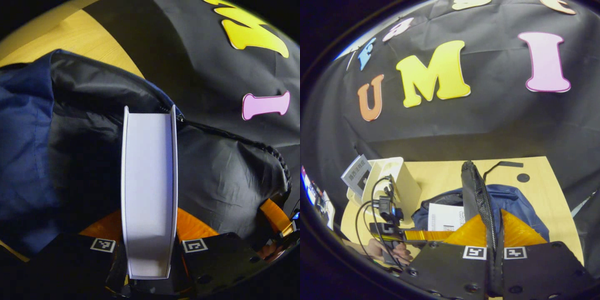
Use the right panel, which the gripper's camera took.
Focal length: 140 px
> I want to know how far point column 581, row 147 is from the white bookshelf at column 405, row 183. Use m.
Best guess: 0.803 m.
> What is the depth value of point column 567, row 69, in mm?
Roughly 281 mm.
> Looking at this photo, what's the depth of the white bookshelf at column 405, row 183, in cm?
Around 51.3 cm.
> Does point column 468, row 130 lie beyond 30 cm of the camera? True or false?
true
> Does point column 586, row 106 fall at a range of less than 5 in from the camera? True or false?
false
